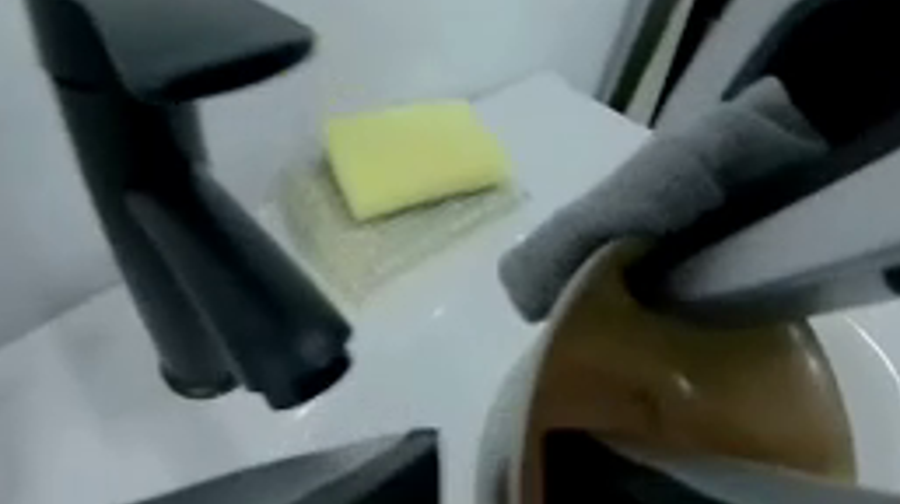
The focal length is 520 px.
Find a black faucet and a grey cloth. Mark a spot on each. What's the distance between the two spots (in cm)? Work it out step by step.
Black faucet: at (141, 36), depth ~ 7.2 cm
Grey cloth: at (751, 134), depth ~ 10.4 cm
Gap in the image plane ~ 11.1 cm
Depth gap = 10.4 - 7.2 = 3.2 cm
Distance = sqrt(gap in the image plane**2 + depth gap**2) = sqrt(11.1**2 + 3.2**2) = 11.6 cm
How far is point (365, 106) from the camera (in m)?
0.337
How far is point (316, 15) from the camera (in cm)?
27.5
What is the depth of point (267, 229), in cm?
27.8
